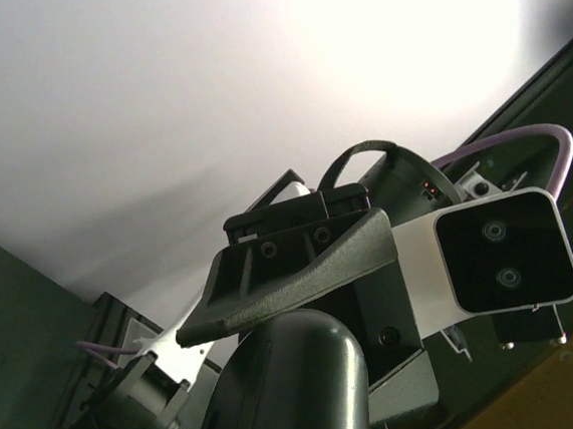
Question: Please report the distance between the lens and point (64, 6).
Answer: That's 56.8cm.

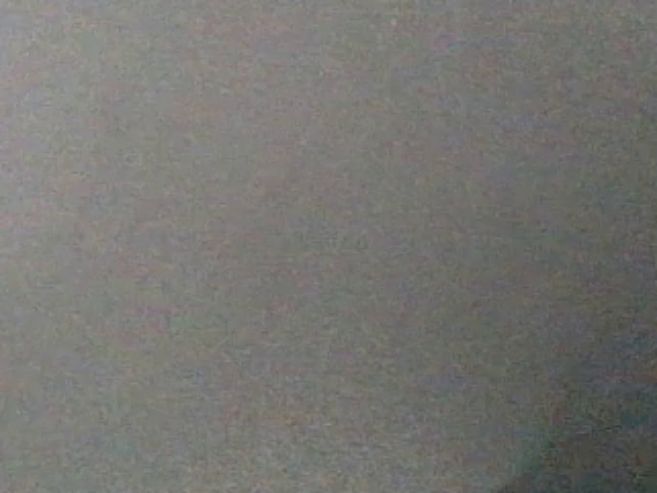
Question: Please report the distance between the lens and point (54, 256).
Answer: That's 17.0cm.

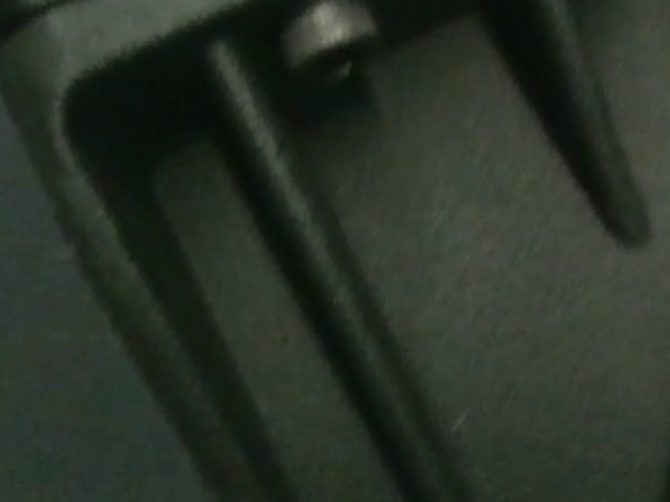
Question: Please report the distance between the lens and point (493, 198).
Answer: That's 8.2cm.

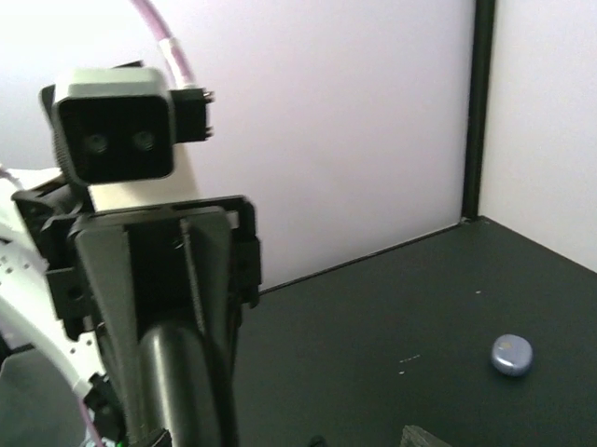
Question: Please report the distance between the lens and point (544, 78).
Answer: That's 71.2cm.

